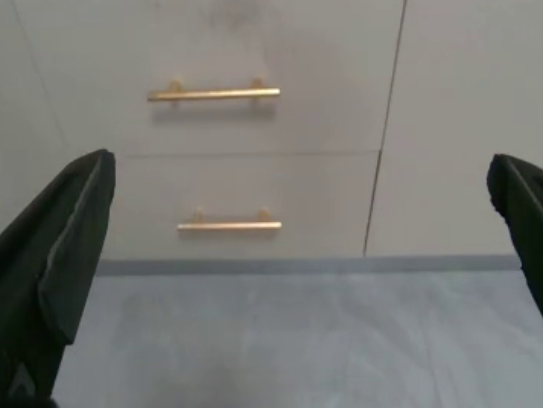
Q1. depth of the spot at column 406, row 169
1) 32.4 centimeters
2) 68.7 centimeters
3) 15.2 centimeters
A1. 2

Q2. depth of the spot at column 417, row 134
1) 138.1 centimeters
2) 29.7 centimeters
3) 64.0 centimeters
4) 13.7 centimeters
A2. 3

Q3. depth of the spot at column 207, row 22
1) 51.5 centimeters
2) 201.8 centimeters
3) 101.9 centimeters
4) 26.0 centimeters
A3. 1

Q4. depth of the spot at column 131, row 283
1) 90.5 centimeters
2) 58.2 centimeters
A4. 1

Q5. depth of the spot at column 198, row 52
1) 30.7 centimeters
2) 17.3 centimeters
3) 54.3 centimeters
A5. 3

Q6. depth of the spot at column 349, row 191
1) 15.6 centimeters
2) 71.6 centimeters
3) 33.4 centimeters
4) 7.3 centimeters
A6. 2

